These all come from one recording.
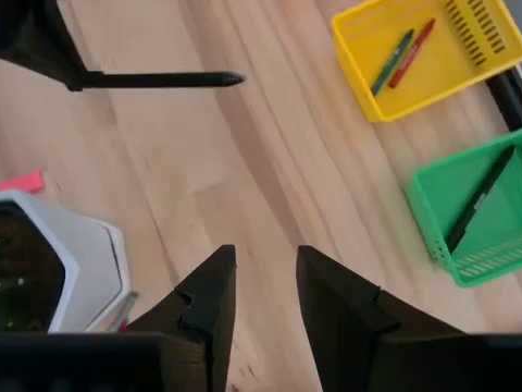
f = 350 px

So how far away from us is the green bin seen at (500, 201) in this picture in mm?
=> 386 mm
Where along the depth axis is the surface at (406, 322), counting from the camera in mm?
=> 63 mm
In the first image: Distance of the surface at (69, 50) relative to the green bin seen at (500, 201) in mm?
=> 423 mm
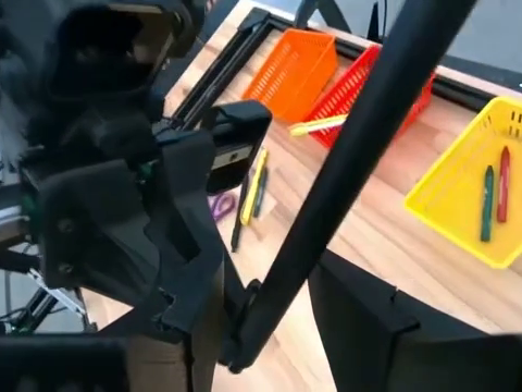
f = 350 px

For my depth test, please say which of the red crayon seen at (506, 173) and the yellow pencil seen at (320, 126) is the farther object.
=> The yellow pencil
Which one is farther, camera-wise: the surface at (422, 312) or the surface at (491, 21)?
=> The surface at (491, 21)
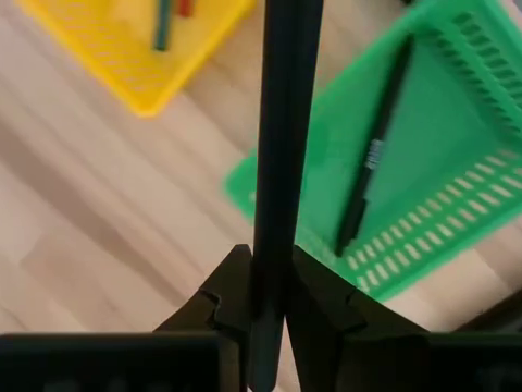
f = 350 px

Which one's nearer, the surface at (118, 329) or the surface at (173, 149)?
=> The surface at (173, 149)
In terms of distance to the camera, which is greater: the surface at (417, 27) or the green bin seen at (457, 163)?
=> The green bin seen at (457, 163)
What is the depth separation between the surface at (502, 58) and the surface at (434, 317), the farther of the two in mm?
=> 87 mm
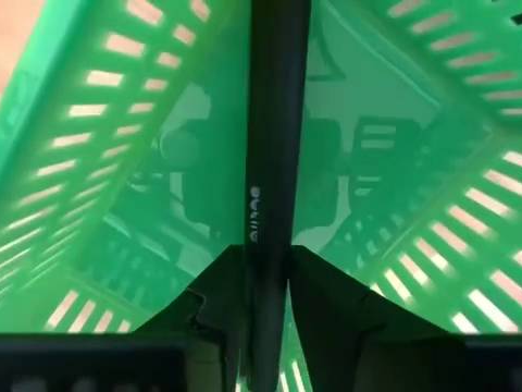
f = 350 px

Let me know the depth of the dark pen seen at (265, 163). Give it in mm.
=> 87 mm
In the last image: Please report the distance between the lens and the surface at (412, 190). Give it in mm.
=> 120 mm
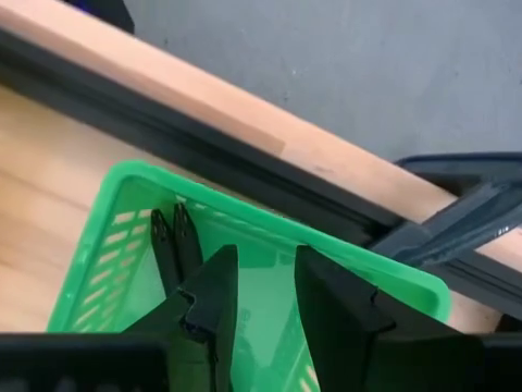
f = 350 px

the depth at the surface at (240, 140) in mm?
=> 146 mm
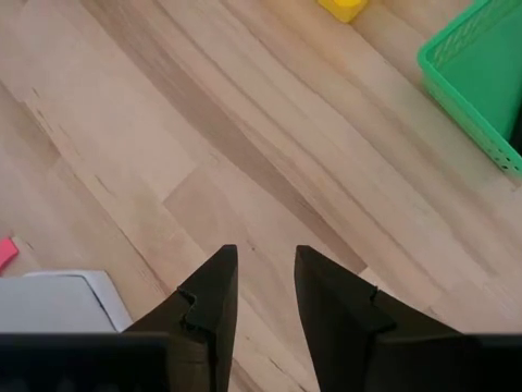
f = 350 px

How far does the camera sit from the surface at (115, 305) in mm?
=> 300 mm
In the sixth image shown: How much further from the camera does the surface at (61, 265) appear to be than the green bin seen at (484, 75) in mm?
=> 62 mm
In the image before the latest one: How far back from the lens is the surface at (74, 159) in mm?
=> 149 mm
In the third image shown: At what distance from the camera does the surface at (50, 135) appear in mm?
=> 255 mm
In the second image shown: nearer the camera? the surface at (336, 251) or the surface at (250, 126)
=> The surface at (250, 126)
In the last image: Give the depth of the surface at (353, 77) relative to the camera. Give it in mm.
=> 277 mm
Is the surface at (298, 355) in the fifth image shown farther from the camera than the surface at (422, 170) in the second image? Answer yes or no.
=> No
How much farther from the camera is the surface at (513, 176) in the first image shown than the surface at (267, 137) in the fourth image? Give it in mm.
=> 302 mm
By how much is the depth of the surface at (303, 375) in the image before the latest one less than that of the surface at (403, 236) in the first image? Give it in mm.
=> 217 mm
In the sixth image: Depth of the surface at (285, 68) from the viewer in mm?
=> 286 mm
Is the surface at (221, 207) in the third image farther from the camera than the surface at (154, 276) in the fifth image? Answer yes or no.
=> Yes
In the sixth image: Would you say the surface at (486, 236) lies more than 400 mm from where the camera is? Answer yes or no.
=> No
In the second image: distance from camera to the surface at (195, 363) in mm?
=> 63 mm
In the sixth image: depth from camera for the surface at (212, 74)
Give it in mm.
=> 296 mm
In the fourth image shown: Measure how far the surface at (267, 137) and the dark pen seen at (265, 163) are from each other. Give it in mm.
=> 7 mm
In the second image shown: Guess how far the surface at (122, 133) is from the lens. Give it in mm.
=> 132 mm
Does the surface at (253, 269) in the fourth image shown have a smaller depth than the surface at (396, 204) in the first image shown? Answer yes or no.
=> Yes
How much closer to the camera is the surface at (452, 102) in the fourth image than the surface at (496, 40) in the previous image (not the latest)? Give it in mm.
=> 1009 mm
